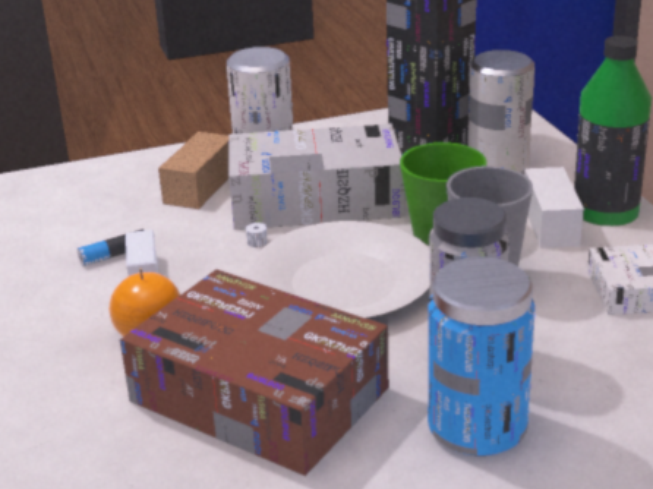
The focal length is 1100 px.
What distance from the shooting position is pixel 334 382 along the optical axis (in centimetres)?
78.3

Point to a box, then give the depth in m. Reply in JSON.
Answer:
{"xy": [429, 56], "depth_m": 1.119}

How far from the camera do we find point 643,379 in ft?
2.819

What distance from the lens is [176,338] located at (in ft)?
2.724

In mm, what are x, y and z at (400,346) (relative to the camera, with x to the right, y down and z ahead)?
(61, 84, 912)

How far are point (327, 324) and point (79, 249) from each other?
0.308 m

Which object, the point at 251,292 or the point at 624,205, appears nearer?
the point at 251,292

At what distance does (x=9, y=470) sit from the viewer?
0.803 m

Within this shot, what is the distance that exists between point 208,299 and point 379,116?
0.507 metres

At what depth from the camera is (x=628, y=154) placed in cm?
102.8

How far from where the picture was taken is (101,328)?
0.953m

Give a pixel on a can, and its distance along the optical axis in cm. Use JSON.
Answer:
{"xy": [501, 107], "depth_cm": 111.9}

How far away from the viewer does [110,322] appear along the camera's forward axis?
0.960 metres

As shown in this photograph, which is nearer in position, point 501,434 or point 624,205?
point 501,434

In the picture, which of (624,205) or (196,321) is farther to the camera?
(624,205)

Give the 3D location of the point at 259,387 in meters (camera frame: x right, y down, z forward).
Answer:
(-0.046, 0.100, 0.776)

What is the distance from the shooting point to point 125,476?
79.2cm

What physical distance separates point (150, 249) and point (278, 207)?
0.467 ft

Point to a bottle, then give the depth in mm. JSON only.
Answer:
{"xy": [612, 138], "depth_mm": 1019}

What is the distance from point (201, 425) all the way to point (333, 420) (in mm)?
102
